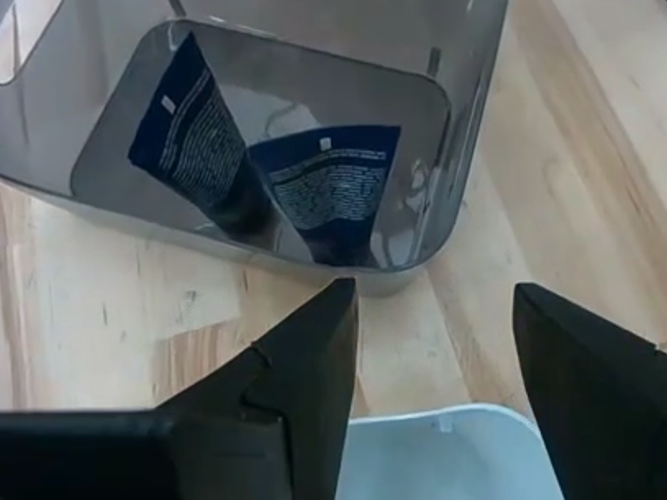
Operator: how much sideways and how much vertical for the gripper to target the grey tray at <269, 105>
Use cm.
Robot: Left 7.2 cm; up 1.2 cm.
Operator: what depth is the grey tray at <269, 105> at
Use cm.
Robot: Approx. 27.6 cm.
